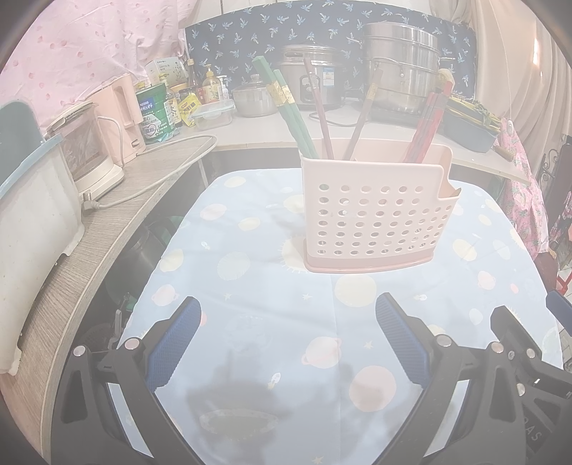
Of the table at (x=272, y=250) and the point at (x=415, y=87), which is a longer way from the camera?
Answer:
The point at (x=415, y=87)
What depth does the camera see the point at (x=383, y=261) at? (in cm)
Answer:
25.2 cm
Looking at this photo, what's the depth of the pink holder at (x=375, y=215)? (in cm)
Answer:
20.5 cm
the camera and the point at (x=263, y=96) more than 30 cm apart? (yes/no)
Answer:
Yes
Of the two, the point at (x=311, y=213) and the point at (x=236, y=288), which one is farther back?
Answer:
The point at (x=236, y=288)
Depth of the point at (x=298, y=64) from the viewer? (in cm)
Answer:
59.8 cm
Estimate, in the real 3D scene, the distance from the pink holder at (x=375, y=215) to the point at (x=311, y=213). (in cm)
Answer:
6.5 cm
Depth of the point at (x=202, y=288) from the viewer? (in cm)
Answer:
26.1 cm
